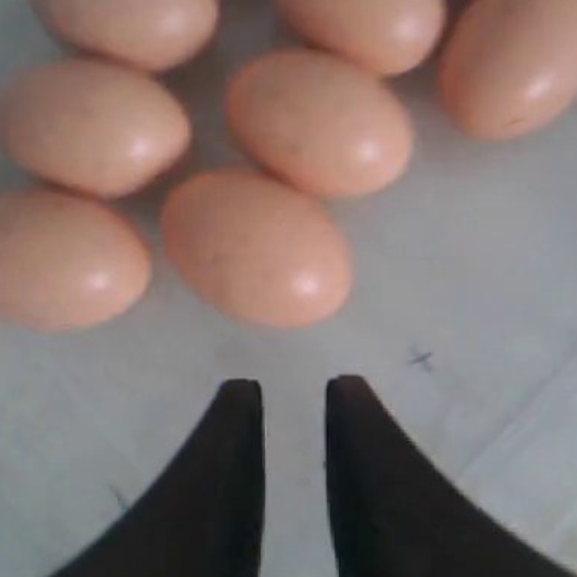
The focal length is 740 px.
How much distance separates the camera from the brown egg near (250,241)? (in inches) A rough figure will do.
8 in.
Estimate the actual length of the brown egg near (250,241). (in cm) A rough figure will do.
6 cm.
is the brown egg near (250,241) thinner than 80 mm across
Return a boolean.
True
